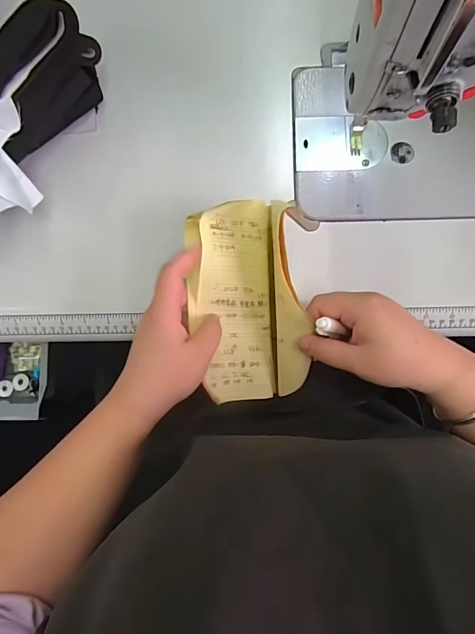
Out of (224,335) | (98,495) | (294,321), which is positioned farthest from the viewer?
(224,335)

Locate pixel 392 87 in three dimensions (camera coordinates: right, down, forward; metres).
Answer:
(0.119, -0.175, 0.302)

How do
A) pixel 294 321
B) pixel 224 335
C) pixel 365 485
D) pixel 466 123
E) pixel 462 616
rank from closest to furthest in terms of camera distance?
1. pixel 462 616
2. pixel 365 485
3. pixel 294 321
4. pixel 224 335
5. pixel 466 123

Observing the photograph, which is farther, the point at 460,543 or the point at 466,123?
the point at 466,123

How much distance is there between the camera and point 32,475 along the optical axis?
301 mm

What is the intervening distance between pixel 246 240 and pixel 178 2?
371mm

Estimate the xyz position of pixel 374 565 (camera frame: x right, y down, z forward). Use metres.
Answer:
(0.066, 0.119, 0.188)

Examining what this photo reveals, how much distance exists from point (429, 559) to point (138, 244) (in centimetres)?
38.8

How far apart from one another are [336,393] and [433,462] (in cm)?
25.4

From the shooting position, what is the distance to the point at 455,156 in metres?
0.412

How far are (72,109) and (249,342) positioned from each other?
31.3cm

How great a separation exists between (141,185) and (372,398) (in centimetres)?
36.9

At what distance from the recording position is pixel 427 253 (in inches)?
16.39

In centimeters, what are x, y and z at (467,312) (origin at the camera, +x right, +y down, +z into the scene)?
(23.4, -0.4, 40.0)

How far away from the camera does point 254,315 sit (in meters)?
0.371

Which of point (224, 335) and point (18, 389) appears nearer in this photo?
point (224, 335)

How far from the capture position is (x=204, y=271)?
1.127 feet

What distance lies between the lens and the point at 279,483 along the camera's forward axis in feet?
0.756

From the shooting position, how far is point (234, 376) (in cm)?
37.3

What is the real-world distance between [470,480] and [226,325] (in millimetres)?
220

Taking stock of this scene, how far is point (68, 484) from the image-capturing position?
289 millimetres

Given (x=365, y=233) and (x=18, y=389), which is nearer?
(x=365, y=233)

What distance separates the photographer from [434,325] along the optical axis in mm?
406
